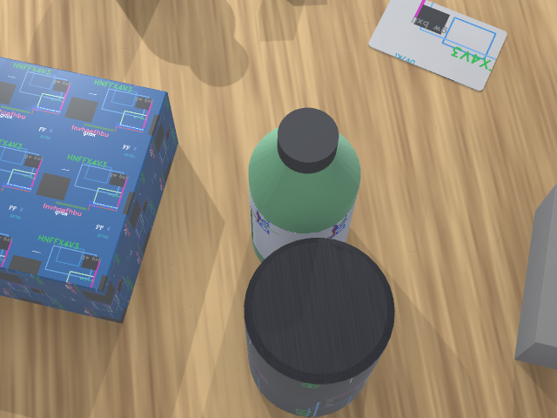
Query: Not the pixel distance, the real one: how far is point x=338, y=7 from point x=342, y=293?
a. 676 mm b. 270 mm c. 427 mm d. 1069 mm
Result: b.
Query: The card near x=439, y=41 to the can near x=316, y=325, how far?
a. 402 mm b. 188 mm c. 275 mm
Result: c.
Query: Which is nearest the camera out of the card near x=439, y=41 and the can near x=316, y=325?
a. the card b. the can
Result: b.
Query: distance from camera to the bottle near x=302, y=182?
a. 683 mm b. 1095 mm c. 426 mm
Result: c.
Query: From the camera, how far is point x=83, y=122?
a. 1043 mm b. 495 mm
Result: b.
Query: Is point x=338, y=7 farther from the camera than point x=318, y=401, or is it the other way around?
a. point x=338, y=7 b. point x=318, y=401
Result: a.
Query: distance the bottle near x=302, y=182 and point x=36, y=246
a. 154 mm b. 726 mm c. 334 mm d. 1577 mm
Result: a.
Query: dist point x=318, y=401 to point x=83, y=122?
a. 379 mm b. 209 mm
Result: b.
